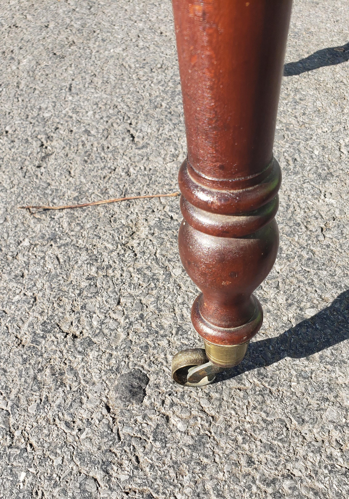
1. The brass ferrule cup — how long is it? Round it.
0.03 metres.
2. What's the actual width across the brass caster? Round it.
0.03 metres.
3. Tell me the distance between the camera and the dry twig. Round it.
0.71 metres.
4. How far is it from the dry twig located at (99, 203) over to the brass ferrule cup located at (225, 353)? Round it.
0.26 metres.
